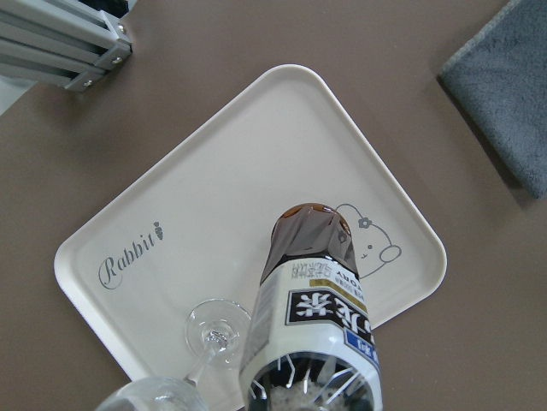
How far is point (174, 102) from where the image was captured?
0.34 m

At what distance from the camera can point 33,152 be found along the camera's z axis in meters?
0.37

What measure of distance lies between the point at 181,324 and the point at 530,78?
35.4 centimetres

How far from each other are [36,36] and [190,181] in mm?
153

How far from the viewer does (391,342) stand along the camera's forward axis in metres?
0.34

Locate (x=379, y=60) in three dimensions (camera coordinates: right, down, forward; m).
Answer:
(0.082, -0.112, 0.309)

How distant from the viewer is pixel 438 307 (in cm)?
33.1

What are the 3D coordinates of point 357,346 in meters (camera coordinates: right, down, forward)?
(0.033, 0.057, 0.158)

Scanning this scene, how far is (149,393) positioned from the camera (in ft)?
0.76

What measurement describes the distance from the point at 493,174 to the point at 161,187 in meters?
0.28

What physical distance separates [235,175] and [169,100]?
0.283 feet

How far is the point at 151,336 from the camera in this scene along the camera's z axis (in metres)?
0.38

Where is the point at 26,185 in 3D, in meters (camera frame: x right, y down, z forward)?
(-0.240, -0.018, 0.381)

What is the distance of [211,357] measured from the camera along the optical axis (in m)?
0.37

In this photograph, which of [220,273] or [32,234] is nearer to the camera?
[220,273]

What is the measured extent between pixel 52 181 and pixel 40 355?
0.19m

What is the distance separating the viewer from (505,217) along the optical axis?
0.31 metres

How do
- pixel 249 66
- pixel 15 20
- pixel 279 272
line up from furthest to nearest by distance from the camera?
pixel 249 66 > pixel 15 20 > pixel 279 272

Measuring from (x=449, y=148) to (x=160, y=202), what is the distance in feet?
0.82

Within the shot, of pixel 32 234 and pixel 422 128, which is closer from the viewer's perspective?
pixel 422 128

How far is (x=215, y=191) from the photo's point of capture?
348mm

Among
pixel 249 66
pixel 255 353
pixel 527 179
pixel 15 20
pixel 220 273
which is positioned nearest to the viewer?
pixel 255 353
